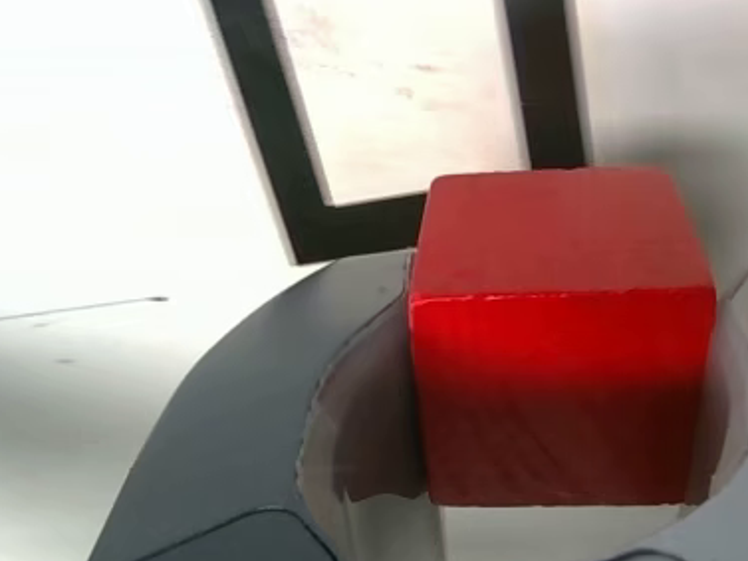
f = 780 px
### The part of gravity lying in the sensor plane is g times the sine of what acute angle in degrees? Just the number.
30

